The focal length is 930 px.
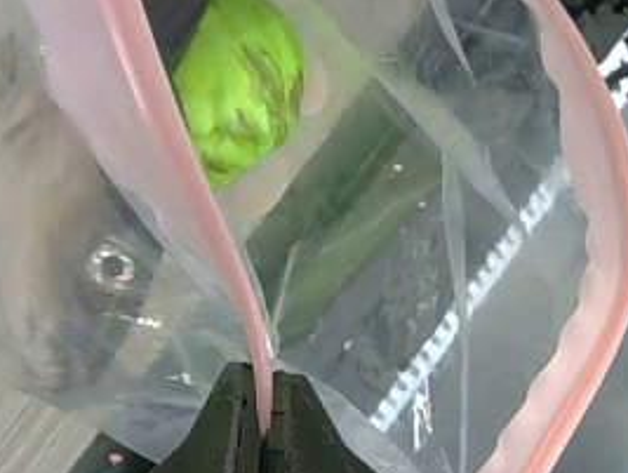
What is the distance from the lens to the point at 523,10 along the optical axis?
19.65 inches

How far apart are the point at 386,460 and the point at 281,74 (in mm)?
343

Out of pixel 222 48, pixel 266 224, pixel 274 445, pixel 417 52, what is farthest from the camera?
pixel 417 52

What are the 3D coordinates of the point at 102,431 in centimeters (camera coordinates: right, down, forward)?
(-9.9, 9.1, 42.5)

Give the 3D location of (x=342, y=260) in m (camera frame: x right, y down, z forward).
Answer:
(0.014, 0.012, 0.483)

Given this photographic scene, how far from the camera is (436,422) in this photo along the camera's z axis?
0.57 metres

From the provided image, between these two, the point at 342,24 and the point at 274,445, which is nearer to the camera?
the point at 274,445

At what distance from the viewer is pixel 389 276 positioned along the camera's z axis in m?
0.51

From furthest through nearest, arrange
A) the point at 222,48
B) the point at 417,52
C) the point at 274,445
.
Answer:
the point at 417,52 → the point at 222,48 → the point at 274,445

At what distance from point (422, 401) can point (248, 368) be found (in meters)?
0.43

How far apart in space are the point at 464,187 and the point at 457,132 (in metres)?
0.03

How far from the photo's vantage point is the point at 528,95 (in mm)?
526

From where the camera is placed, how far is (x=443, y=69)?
49.2 cm

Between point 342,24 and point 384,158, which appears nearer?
point 342,24

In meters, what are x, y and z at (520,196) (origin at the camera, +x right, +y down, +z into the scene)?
(0.122, -0.023, 0.550)

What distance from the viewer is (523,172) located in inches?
21.49

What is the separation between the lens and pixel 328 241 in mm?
474

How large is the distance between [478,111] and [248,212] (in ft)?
0.51

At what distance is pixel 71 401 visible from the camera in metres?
0.41

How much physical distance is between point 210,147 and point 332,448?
166mm

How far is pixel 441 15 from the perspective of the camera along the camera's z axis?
47.8 centimetres

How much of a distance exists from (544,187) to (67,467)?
1.046 feet
